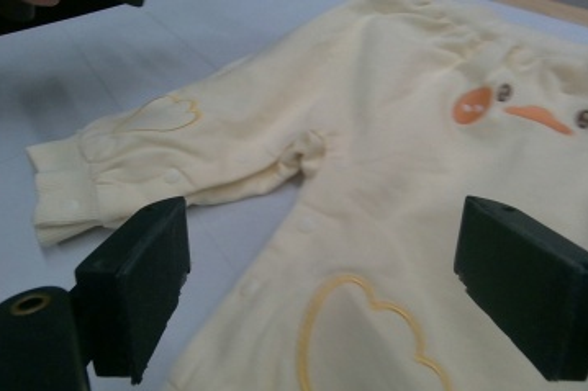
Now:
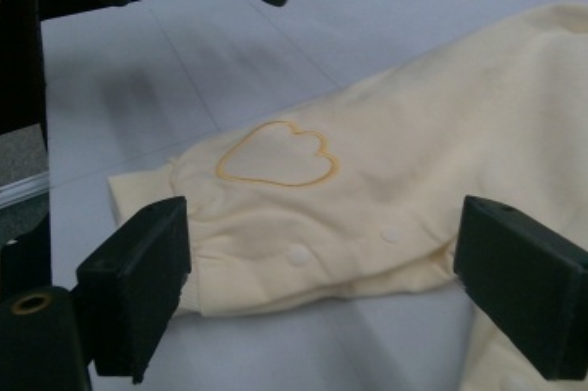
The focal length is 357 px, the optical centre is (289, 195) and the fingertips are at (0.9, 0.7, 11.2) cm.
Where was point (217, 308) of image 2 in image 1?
[112, 216]
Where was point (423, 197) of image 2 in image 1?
[268, 132]
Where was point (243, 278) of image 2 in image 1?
[131, 195]
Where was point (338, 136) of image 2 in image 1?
[205, 99]
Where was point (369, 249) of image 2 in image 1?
[224, 167]
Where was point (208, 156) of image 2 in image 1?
[108, 124]
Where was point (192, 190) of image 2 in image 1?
[92, 144]
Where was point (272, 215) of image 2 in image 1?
[151, 150]
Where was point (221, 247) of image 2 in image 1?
[113, 176]
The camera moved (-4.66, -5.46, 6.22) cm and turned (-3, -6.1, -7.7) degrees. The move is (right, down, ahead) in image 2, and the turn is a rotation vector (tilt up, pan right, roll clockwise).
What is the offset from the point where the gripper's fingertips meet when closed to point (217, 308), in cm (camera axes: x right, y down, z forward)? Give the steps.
Match in image 1: (112, 216)
Lens distortion: small
Corrected for the turn = (112, 216) rotated by (3, 6.1, 7.7) degrees = (157, 176)
Parallax in y = 176 - 308 = -132 px
Pixels from centre = 176 - 195 = -19 px
Depth = (focal length * move down - pixels from centre * move ahead) / parallax = (357 * (-5.46) - (-19) * 6.22) / (-132) = (-1949.22 - (-118.18)) / (-132) = -1831.04 / (-132) = 13.9 cm
Right of the camera = (x - centre x) * depth / focal length = (217 - 289) * 13.9 / 357 = -2.8 cm
Down from the camera = (y - centre y) * depth / focal length = (308 - 195) * 13.9 / 357 = 4.4 cm
Offset = (right, down, depth) - fingertips = (-2.8, 4.4, 13.9) - (0.9, 0.7, 11.2) = (-3.7, 3.7, 2.7) cm
Between the fingers? no
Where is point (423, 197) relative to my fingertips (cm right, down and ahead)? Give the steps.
Match in image 1: (268, 132)
Lens distortion: small
Corrected for the turn = (268, 132) rotated by (3, 6.1, 7.7) degrees = (316, 113)
Parallax in x = 316 - 423 = -107 px
Pixels from centre = 316 - 289 = 27 px
Depth = (focal length * move right - pixels from centre * move ahead) / parallax = (357 * (-4.66) - 27 * 6.22) / (-107) = (-1663.62 - 167.94) / (-107) = -1831.56 / (-107) = 17.1 cm
Right of the camera = (x - centre x) * depth / focal length = (423 - 289) * 17.1 / 357 = 6.4 cm
Down from the camera = (y - centre y) * depth / focal length = (197 - 195) * 17.1 / 357 = 0.1 cm
Offset = (right, down, depth) - fingertips = (6.4, 0.1, 17.1) - (0.9, 0.7, 11.2) = (5.5, -0.6, 5.9) cm
Between the fingers? no
